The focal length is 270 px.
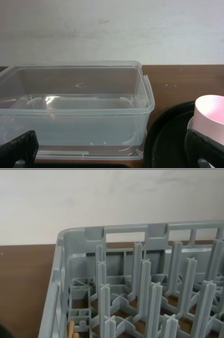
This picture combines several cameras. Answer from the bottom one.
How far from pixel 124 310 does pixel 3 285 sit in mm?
225

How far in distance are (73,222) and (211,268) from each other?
0.30 meters

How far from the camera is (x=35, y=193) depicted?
1.891 ft

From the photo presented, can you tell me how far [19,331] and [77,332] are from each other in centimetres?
8.5

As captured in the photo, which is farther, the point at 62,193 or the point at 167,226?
the point at 62,193

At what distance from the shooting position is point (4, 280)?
477 mm

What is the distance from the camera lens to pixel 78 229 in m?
0.42

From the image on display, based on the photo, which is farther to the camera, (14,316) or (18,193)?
(18,193)

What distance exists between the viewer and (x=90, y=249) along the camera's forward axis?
438 millimetres

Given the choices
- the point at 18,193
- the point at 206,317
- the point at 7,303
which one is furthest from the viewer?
the point at 18,193

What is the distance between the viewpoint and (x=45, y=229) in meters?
0.61

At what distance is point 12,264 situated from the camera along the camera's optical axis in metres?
0.54

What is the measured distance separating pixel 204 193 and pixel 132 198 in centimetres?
14.4

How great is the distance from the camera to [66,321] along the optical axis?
0.32 m

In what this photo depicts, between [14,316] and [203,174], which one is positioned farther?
[203,174]

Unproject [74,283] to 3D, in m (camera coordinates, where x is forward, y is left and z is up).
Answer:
(0.437, 0.061, -0.048)

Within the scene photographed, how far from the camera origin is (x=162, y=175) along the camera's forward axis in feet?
1.91

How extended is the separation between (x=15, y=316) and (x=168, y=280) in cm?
24.1

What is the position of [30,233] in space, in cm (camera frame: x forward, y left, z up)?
(61.4, 19.0, 4.7)

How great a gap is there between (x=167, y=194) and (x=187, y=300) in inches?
11.42

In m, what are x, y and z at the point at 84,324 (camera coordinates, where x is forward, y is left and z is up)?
(0.349, 0.036, -0.092)

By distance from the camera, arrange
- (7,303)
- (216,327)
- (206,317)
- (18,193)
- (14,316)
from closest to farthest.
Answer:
1. (206,317)
2. (216,327)
3. (14,316)
4. (7,303)
5. (18,193)

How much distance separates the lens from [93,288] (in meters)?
0.43
